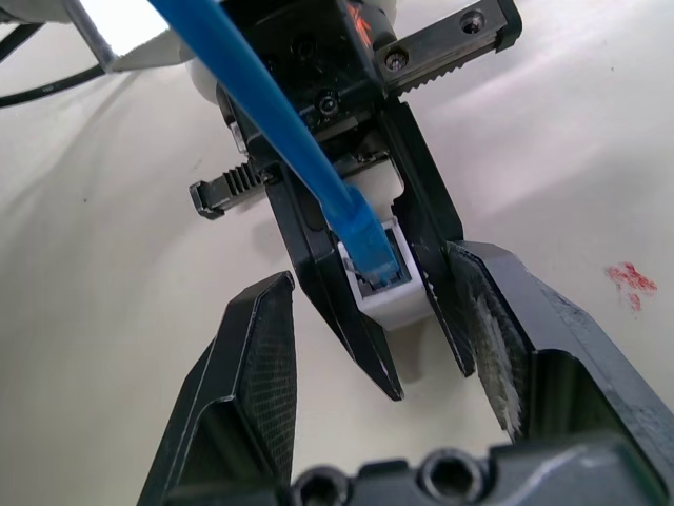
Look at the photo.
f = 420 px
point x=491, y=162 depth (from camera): 13.9 centimetres
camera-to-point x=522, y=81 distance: 14.7 centimetres
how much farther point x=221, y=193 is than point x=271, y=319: 4.9 centimetres
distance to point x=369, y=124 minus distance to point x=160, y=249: -5.0 centimetres
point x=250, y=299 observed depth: 8.9 centimetres
